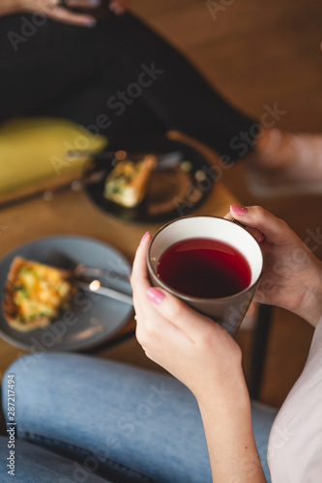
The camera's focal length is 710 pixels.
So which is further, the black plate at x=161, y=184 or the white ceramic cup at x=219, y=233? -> black plate
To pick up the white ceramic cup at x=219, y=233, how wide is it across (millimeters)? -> 98
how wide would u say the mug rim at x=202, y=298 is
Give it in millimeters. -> 94
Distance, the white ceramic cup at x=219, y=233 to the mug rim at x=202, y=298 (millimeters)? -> 59
